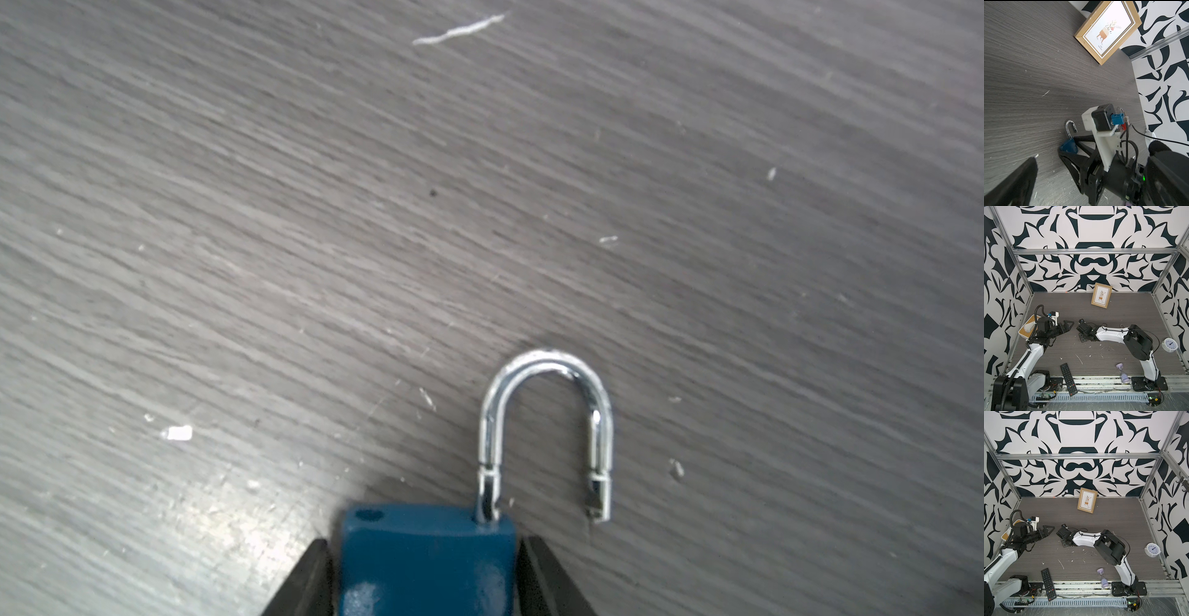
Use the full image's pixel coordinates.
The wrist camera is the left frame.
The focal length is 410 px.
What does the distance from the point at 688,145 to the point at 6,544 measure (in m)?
0.191

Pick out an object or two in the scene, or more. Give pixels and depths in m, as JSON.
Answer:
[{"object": "dark wood tabletop", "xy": [247, 206], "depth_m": 0.095}, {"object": "blue padlock", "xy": [425, 588], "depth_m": 0.080}]

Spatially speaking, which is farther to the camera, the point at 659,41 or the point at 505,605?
the point at 659,41

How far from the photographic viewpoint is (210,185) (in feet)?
0.309

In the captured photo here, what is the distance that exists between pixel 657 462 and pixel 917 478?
2.38 inches

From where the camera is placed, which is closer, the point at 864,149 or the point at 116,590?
the point at 116,590

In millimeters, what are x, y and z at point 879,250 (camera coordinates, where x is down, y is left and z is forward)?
(-13, -91, 116)

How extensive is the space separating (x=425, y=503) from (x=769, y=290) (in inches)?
3.77

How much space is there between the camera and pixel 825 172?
116 mm

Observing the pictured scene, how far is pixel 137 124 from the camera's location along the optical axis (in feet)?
0.304

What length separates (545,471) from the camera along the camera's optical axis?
0.100 metres

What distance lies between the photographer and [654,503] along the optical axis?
4.07 inches

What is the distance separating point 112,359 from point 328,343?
5.4 centimetres

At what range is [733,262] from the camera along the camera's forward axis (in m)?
0.111

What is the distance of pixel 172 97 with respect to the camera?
0.310 feet

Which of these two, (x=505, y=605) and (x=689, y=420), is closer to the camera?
(x=505, y=605)

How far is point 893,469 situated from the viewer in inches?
4.41

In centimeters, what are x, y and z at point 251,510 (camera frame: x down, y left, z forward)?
(4.6, 5.8, 9.0)
